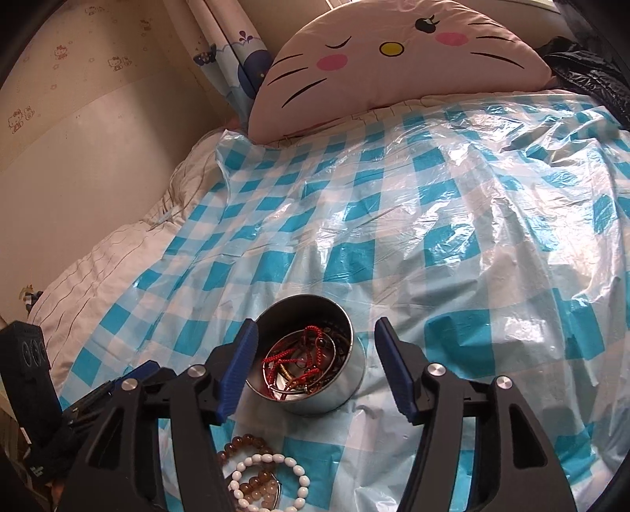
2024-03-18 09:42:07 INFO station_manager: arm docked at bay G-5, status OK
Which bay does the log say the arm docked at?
The log says the arm docked at bay G-5.
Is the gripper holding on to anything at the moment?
No, its jaws are open and it doesn't appear to be holding anything.
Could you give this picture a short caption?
Open gripper over jewelry on a bed
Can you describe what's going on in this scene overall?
A black gripper with open jaws hovers over a bed covered by a shiny blue-and-white checked plastic sheet. A round metal container with red beaded jewelry inside sits on the sheet, with brown and white bead bracelets lying nearby. At the far end is a large pink pillow with a winking cat-like face, next to a patterned curtain and wallpaper.
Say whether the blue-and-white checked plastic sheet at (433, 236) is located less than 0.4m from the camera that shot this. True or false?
true
